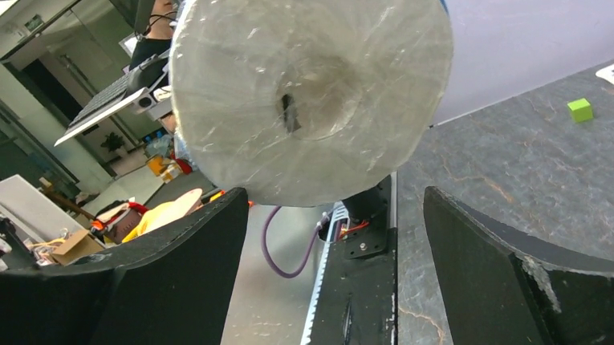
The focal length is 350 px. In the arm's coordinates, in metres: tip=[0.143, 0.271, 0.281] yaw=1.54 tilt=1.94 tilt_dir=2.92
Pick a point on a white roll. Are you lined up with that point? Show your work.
White roll: pixel (313, 51)
Where the gripper would land if lowered straight down: (336, 193)
Gap right in the picture ≈ 0.019 m, ignoring height (the point only appears left of the landing spot because of the viewpoint)
Gap up in the picture ≈ 0.002 m
Picture right, in the arm's axes = (cos(yaw), sin(yaw)) = (cos(1.54), sin(1.54)) = (0.031, 1.000)
Picture up, in the arm's axes = (-sin(yaw), cos(yaw)) = (-1.000, 0.031)
Move = gap right × picture right + gap up × picture up = 0.019 × (0.031, 1.000) + 0.002 × (-1.000, 0.031) = (-0.001, 0.019) m
New position = tip + move = (0.143, 0.271) + (-0.001, 0.019) = (0.142, 0.290) m
Distance to move = √((-0.001)² + 0.019²) = 0.019 m
Lined up (within 0.02 m)? 0.019 < 0.02, so yes
